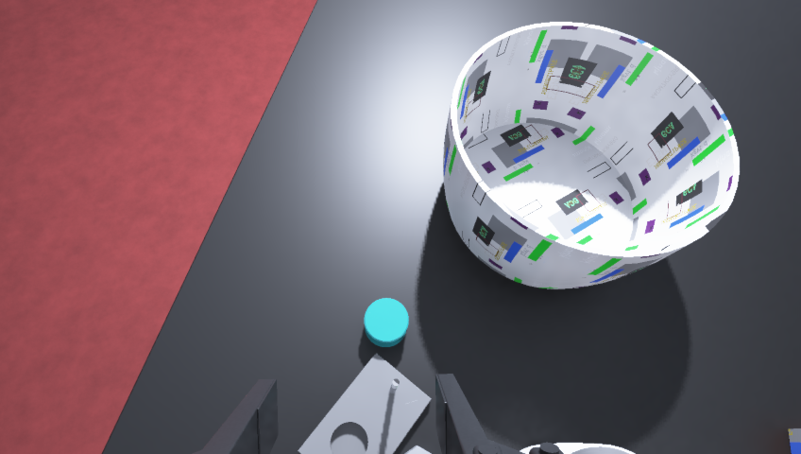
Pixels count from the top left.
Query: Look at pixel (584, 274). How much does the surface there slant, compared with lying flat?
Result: ~86 degrees.
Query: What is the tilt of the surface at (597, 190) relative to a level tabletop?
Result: ~0 degrees.
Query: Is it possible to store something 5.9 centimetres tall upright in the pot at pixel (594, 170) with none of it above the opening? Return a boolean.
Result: True
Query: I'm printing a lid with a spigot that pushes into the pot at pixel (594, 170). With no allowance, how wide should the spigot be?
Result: ~19.3 centimetres.
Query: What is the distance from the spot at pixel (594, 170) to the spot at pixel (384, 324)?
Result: ~25.0 centimetres.
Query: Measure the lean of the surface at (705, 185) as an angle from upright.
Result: ~2 degrees.
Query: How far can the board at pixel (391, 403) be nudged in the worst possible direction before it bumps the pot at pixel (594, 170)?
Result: ~11.0 centimetres.
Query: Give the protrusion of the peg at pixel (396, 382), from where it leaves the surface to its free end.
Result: ~5.5 centimetres.
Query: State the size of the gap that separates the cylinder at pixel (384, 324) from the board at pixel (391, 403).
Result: ~0.6 centimetres.
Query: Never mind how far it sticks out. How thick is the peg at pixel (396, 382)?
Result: ~0.4 centimetres.
